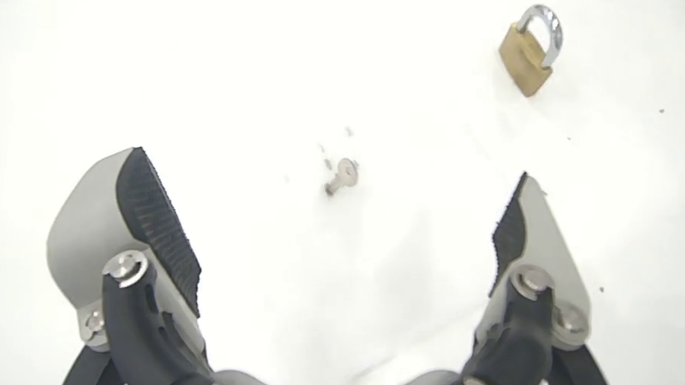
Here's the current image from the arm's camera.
open gripper how much for the brass padlock near x=527, y=64? Use millimeters.
=> 49 millimeters
What depth does the camera see the small silver key near x=345, y=170 at? Use millimeters.
=> 258 millimeters
